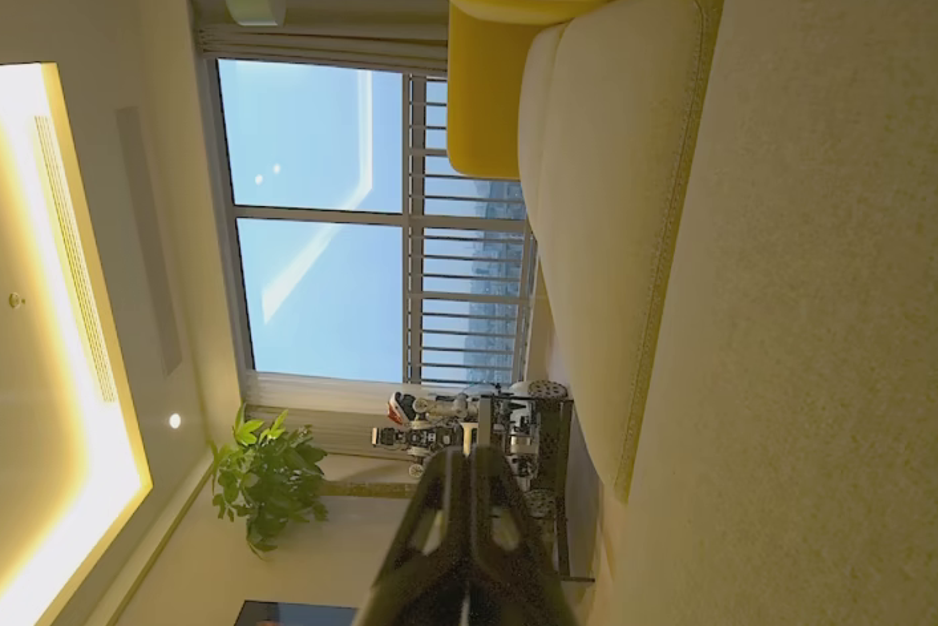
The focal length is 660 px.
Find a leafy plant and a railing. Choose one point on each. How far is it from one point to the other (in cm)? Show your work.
Leafy plant: pixel (266, 475), depth ≈ 392.9 cm
Railing: pixel (467, 229), depth ≈ 424.0 cm
Difference in the image plane ≈ 197.0 cm
Depth difference = 424.0 - 392.9 = 31.1 cm
Straight-line distance = sqrt(difference in the image plane^2 + depth difference^2) = sqrt(197.0^2 + 31.1^2) = 199.4 cm
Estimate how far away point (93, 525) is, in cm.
337.1
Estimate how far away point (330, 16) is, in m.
3.45
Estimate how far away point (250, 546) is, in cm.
385.4
